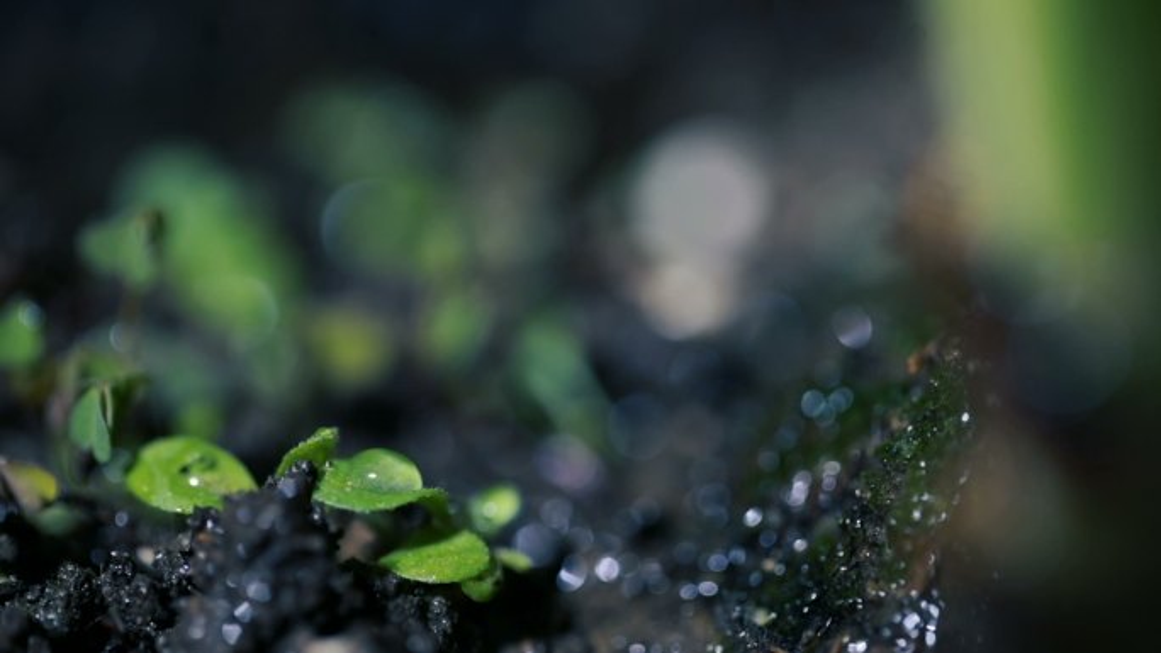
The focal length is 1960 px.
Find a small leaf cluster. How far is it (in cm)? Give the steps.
Pixel: (350, 492)
Edges: (140, 452), (530, 563)
Size in the image = sqrt((530 - 140)**2 + (563 - 452)**2) = 405 px
True size ~ 2.2 cm
Depth = focal length * true size / size in the image = 1960 * 2.2 / 405 = 10.6 cm
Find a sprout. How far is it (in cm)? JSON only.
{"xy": [185, 474], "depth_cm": 11.0}
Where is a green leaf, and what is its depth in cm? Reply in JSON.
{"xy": [374, 482], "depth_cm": 10.5}
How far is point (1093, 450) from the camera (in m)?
0.121
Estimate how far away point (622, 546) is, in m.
0.129
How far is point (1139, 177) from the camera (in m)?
0.122
